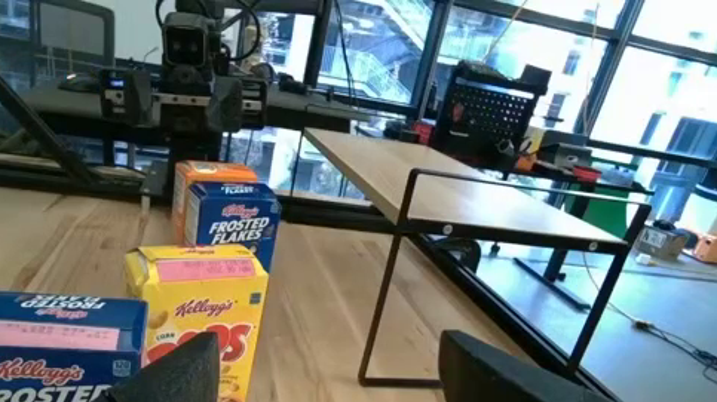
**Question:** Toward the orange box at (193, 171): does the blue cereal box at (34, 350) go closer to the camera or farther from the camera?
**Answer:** farther

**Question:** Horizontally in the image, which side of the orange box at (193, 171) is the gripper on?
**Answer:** right

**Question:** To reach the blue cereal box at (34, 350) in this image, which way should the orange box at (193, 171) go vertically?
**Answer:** down

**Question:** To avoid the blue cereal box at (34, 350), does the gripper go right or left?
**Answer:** right

